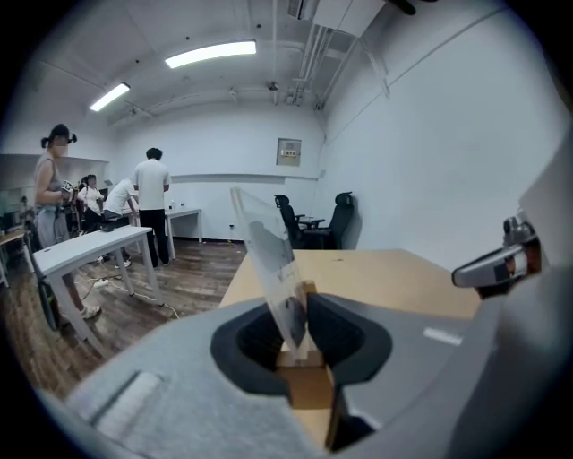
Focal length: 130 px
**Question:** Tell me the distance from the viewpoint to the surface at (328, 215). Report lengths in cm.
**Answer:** Seen from the camera, the surface at (328, 215) lies at a depth of 211.5 centimeters.

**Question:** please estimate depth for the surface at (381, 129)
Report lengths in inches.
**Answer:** The range from the camera to the surface at (381, 129) is 35.6 inches.

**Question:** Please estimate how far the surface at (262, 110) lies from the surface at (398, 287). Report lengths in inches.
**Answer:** distance from the surface at (262, 110) to the surface at (398, 287) is roughly 122.5 inches

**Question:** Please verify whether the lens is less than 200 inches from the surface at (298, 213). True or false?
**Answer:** True.

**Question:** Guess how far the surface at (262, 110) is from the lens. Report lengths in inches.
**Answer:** From the viewpoint of this photo, the surface at (262, 110) is 82.1 inches away.

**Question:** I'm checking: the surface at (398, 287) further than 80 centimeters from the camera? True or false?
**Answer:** False.

